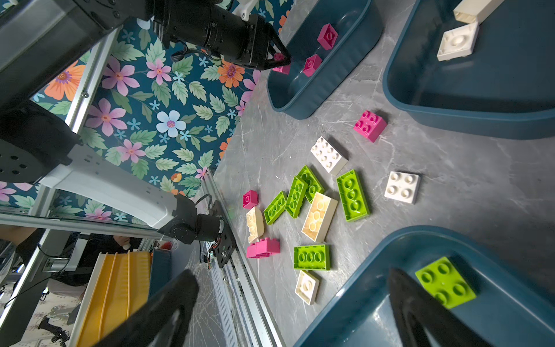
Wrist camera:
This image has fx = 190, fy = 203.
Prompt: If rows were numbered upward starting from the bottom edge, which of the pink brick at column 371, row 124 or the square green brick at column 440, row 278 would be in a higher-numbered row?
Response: The pink brick

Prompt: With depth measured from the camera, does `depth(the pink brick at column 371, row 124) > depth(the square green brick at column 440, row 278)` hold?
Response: Yes

